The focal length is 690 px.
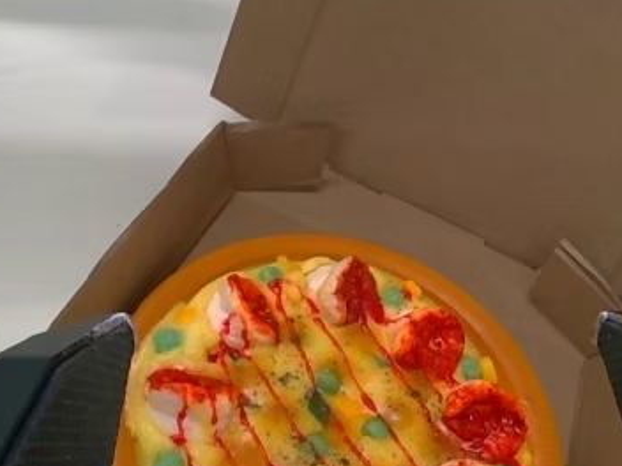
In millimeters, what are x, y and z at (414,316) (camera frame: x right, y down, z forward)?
(40, 33, 267)

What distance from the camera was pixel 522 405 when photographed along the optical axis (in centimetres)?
25.5

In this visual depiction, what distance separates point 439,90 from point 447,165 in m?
0.035

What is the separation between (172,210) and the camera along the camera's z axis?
0.279 meters

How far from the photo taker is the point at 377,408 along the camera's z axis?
0.788 feet

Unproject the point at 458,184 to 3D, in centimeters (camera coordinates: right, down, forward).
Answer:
(6.9, -2.2, 32.8)

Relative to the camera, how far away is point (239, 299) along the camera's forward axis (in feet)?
0.840

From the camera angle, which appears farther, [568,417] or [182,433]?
[568,417]

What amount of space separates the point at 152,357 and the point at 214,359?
21 millimetres

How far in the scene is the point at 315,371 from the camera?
246 millimetres

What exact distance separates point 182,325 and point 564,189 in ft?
0.583

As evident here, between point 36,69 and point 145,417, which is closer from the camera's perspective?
point 145,417

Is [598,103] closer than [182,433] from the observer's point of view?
No

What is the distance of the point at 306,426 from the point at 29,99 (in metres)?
0.210

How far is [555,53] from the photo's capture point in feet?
0.950

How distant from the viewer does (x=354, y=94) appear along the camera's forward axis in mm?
325

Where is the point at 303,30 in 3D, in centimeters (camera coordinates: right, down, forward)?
(-0.4, -9.1, 31.9)

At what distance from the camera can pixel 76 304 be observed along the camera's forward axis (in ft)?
0.759

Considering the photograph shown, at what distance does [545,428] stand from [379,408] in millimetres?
67

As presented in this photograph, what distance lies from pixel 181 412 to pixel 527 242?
0.185 meters

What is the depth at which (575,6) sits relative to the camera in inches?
11.06
